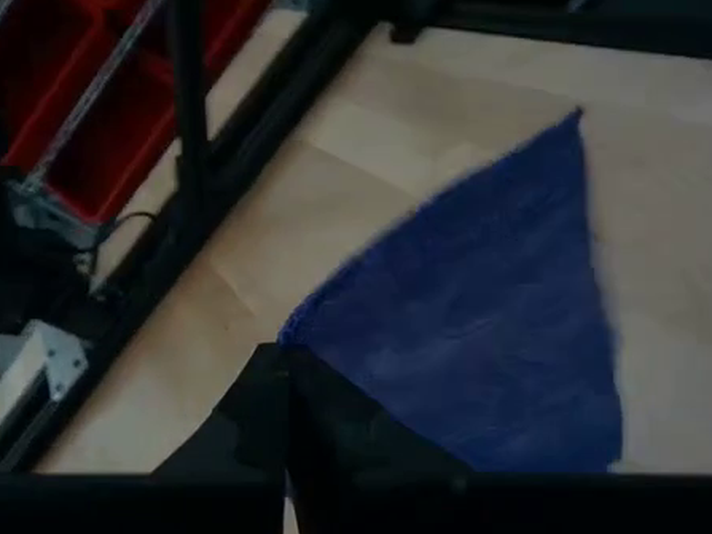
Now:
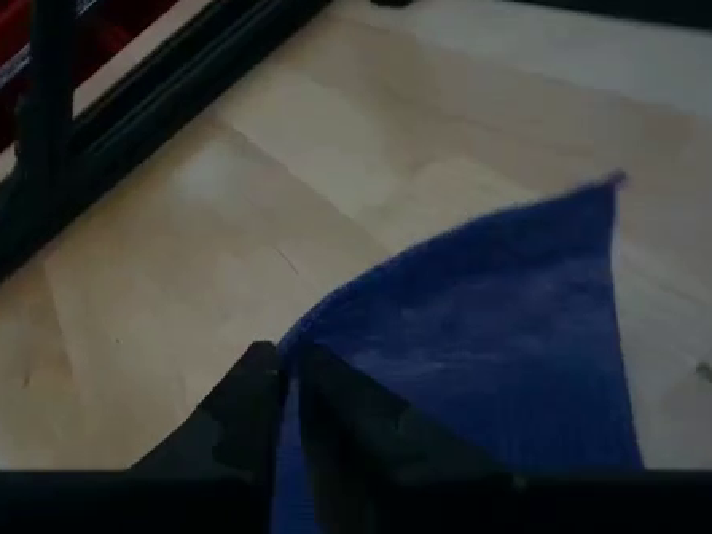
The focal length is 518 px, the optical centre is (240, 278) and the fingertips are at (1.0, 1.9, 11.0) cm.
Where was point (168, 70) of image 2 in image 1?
[259, 113]
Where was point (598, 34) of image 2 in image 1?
[542, 51]
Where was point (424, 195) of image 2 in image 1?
[446, 169]
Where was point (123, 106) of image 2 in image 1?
[235, 141]
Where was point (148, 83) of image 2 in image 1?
[248, 123]
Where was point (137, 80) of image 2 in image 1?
[239, 119]
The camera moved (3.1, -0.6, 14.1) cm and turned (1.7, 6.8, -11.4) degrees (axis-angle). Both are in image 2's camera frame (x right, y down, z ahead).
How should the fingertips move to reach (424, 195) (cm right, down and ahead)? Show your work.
In image 1: (446, 169)
Lens distortion: small, but the point shifts too little to triangulate reliably
Estimated depth: about 17.2 cm
Right of the camera = (x - centre x) * depth / focal length = (424 - 240) * 17.2 / 518 = 6.1 cm
Down from the camera = (y - centre y) * depth / focal length = (195 - 278) * 17.2 / 518 = -2.8 cm
Offset = (right, down, depth) - fingertips = (6.1, -2.8, 17.2) - (1.0, 1.9, 11.0) = (5.1, -4.7, 6.2) cm
Between the fingers? no
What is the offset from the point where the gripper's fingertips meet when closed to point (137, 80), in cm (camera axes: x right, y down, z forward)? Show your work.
In image 1: (239, 119)
Lens distortion: small
With the camera's turn undone = (239, 119) rotated by (-1.7, -6.8, 11.4) degrees = (208, 132)
Shift in x = 208 - 137 = 71 px
Pixels from centre = 208 - 240 = -32 px
Depth = (focal length * move right - pixels from centre * move ahead) / shift = (518 * 3.1 - (-32) * 14.1) / 71 = (1605.8 - (-451.2)) / 71 = 2057 / 71 = 29.0 cm
Right of the camera = (x - centre x) * depth / focal length = (137 - 240) * 29.0 / 518 = -5.8 cm
Down from the camera = (y - centre y) * depth / focal length = (80 - 278) * 29.0 / 518 = -11.1 cm
Offset = (right, down, depth) - fingertips = (-5.8, -11.1, 29.0) - (1.0, 1.9, 11.0) = (-6.8, -13.0, 18.0) cm
Between the fingers? no
